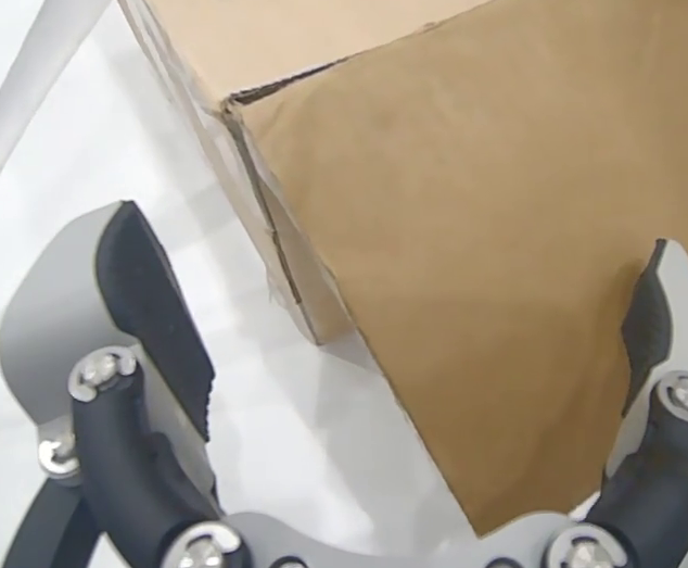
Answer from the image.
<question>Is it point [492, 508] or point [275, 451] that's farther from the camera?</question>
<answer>point [275, 451]</answer>
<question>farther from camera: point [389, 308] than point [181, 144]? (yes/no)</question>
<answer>no</answer>
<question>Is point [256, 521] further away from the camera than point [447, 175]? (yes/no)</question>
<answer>no</answer>
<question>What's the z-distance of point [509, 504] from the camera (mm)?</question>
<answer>~120 millimeters</answer>
